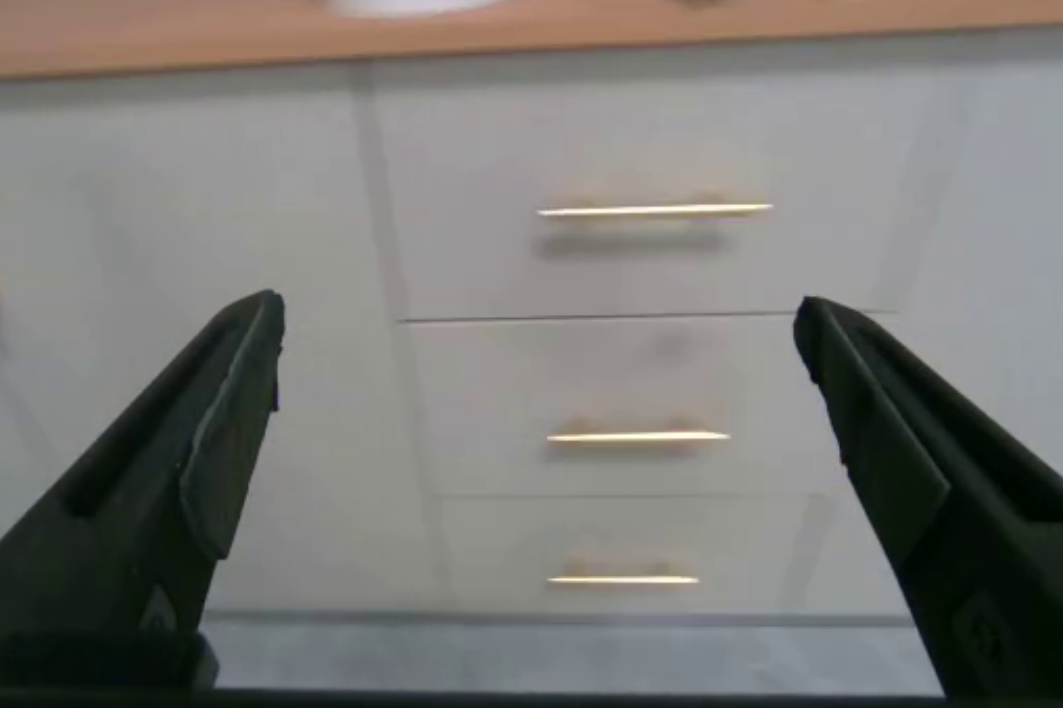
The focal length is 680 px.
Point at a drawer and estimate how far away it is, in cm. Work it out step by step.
Location: (717, 541)
Opposite edges: (450, 557), (792, 555)
Apparent size = √((792 - 450)² + (557 - 555)²) = 342 px
Actual size ≈ 41.2 cm
Depth = focal length × actual size / apparent size = 680 × 41.2 / 342 = 81.9 cm
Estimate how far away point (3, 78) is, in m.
0.48
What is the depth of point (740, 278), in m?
0.58
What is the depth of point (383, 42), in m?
0.46
